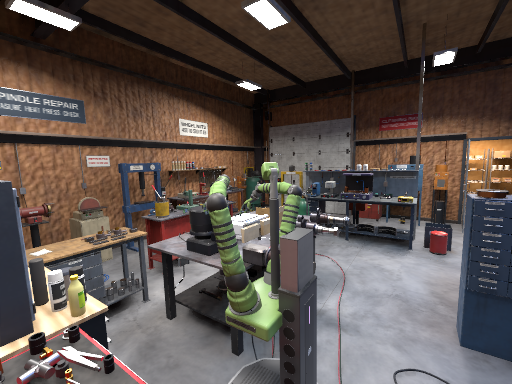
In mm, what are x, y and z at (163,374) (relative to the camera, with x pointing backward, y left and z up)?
(-1986, 754, -1488)

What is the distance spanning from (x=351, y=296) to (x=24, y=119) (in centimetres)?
549.2

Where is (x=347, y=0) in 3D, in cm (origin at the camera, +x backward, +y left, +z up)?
(-386.3, -145.2, 303.9)

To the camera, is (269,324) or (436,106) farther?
(436,106)

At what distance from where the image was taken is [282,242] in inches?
47.78

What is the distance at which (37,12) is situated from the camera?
112.52 inches

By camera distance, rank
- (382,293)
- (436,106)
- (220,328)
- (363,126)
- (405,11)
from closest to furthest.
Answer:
(220,328), (382,293), (405,11), (436,106), (363,126)

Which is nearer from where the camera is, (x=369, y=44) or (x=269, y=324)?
(x=269, y=324)

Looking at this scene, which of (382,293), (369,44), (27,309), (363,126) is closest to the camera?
(27,309)

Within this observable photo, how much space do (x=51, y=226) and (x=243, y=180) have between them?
4897 millimetres

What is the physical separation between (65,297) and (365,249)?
4.55 m

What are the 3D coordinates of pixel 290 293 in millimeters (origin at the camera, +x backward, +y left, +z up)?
(-1202, -170, -501)

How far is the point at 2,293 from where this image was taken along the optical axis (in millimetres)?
1027

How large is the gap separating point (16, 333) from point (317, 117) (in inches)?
315.30

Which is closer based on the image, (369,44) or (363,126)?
(369,44)

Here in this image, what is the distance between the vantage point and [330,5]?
13.045 ft

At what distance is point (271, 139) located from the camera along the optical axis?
8622mm

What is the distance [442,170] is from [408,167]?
29.33 inches

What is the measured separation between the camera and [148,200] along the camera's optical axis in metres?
5.33

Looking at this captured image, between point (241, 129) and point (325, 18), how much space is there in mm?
4547

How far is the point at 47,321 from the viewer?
1.20 m

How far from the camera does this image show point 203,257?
86.15 inches

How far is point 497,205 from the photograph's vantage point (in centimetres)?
191.9
